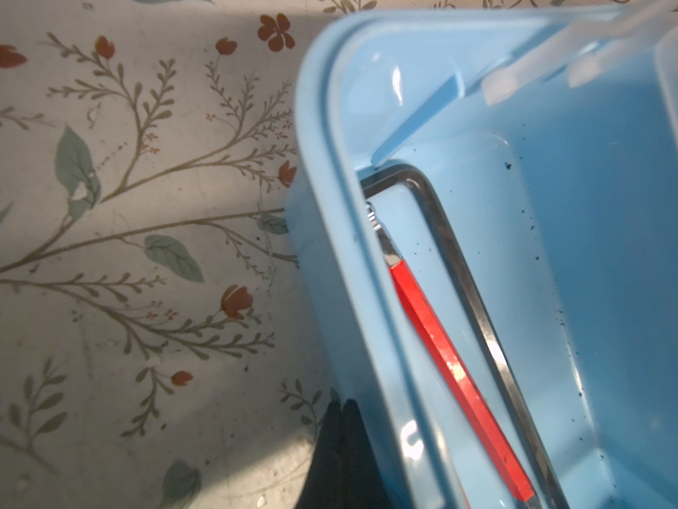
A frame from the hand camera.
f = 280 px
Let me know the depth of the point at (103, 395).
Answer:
About 9.5 centimeters.
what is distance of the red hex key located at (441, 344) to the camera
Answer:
About 12.4 centimeters.
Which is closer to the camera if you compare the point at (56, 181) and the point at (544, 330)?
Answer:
The point at (56, 181).
